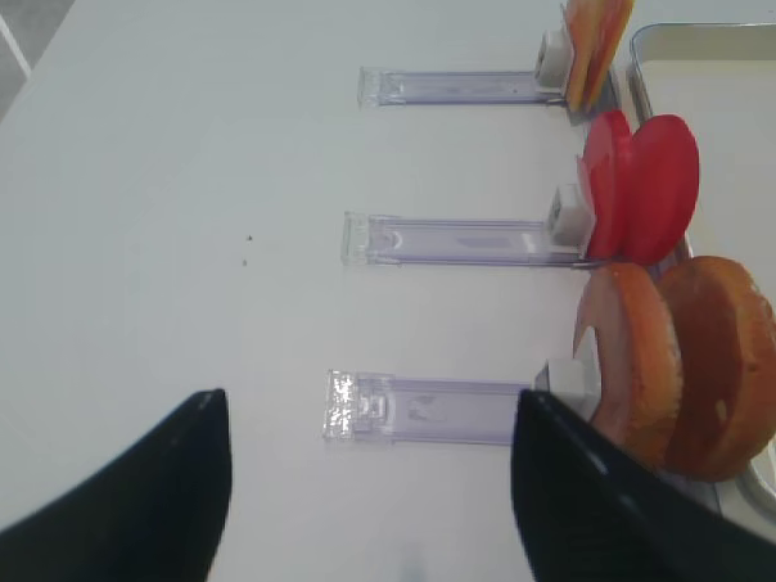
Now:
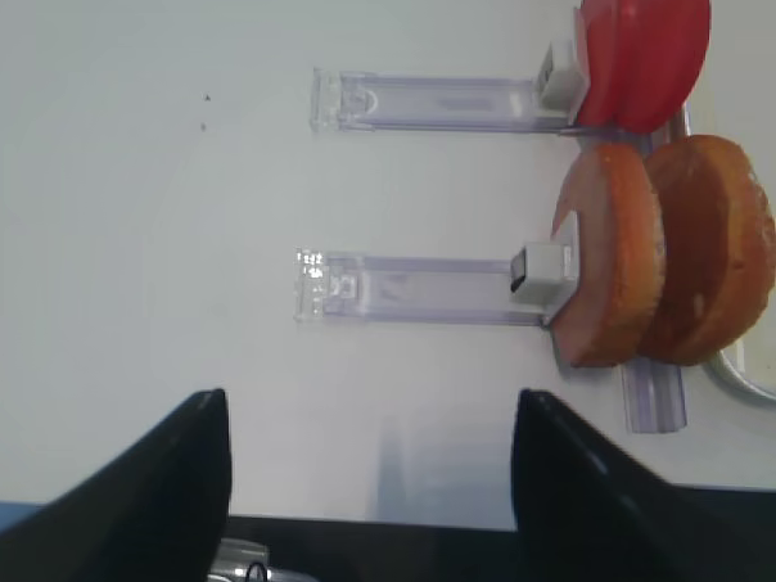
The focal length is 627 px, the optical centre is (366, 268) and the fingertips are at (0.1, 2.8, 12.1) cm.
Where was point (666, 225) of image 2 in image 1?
[681, 340]
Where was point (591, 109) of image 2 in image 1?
[599, 243]
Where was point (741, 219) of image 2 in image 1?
[749, 324]
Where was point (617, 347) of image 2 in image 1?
[646, 455]
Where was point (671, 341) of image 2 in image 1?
[700, 450]
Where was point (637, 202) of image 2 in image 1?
[648, 309]
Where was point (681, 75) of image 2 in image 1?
[678, 209]
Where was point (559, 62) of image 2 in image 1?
[566, 201]
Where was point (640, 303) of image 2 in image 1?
[662, 405]
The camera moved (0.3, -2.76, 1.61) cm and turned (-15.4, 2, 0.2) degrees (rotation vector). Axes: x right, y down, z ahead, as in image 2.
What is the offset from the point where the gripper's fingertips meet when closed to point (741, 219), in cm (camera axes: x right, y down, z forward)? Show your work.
Same point in image 1: (749, 324)
Lens distortion: small
Corrected for the turn = (749, 324) rotated by (15.4, -2, -0.2) degrees = (724, 153)
Shift in y = 153 - 219 = -66 px
Pixels from centre = 153 - 268 = -115 px
Depth = (focal length · move down - pixels from centre · move ahead) / shift = (627 · (-2.76) - (-115) · 1.61) / (-66) = (-1730.52 - (-185.15)) / (-66) = -1545.37 / (-66) = 23.4 cm
Right of the camera = (x - centre x) · depth / focal length = (741 - 366) · 23.4 / 627 = 14.0 cm
Down from the camera = (y - centre y) · depth / focal length = (219 - 268) · 23.4 / 627 = -1.8 cm
Offset = (right, down, depth) - fingertips = (14.0, -1.8, 23.4) - (0.1, 2.8, 12.1) = (13.9, -4.6, 11.3) cm
Would the fingertips close on that exact spot? no
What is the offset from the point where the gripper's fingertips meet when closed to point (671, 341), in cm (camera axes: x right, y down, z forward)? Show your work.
Same point in image 1: (700, 450)
Lens distortion: small
Corrected for the turn = (700, 450) rotated by (15.4, -2, -0.2) degrees = (660, 274)
Shift in y = 274 - 341 = -67 px
Pixels from centre = 274 - 268 = 6 px
Depth = (focal length · move down - pixels from centre · move ahead) / shift = (627 · (-2.76) - 6 · 1.61) / (-67) = (-1730.52 - 9.66) / (-67) = -1740.18 / (-67) = 26.0 cm
Right of the camera = (x - centre x) · depth / focal length = (671 - 366) · 26.0 / 627 = 12.6 cm
Down from the camera = (y - centre y) · depth / focal length = (341 - 268) · 26.0 / 627 = 3.0 cm
Offset = (right, down, depth) - fingertips = (12.6, 3.0, 26.0) - (0.1, 2.8, 12.1) = (12.5, 0.2, 13.9) cm
Would the fingertips close on that exact spot? no
